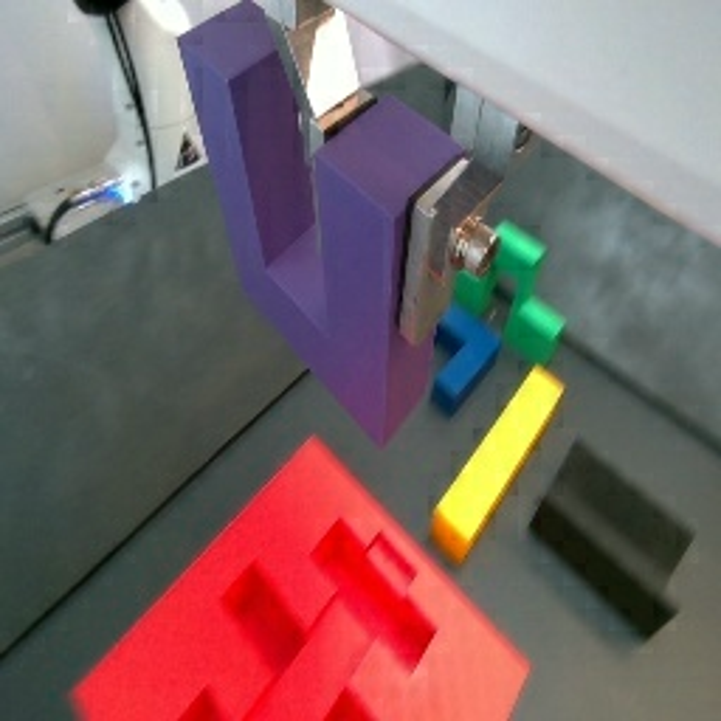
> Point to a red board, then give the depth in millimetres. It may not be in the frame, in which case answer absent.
201,635, 322 millimeters
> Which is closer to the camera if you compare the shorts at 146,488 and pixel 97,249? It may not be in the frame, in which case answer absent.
absent
